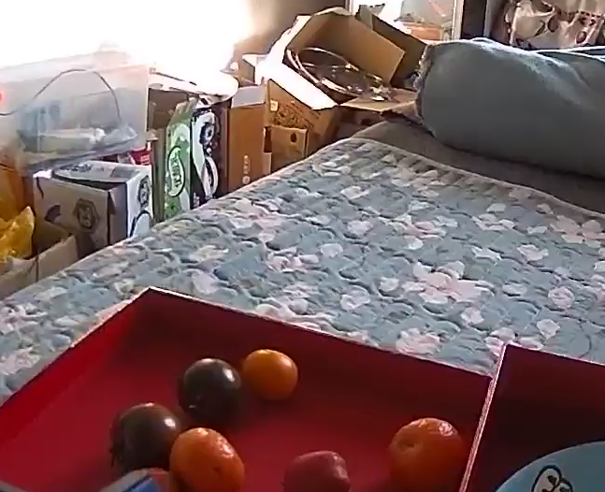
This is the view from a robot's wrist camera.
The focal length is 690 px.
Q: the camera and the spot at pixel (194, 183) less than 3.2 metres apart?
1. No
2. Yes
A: 2
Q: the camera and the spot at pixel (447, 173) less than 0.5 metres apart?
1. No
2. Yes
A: 1
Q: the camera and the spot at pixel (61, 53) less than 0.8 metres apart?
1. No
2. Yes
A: 1
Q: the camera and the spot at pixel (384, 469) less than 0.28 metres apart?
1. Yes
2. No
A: 2
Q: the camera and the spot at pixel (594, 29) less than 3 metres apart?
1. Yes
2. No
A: 1
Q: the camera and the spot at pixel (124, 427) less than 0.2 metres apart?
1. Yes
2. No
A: 2
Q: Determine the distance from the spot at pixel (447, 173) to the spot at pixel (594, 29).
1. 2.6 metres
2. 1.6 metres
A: 2
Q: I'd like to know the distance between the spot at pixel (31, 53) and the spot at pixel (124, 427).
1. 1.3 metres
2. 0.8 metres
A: 1
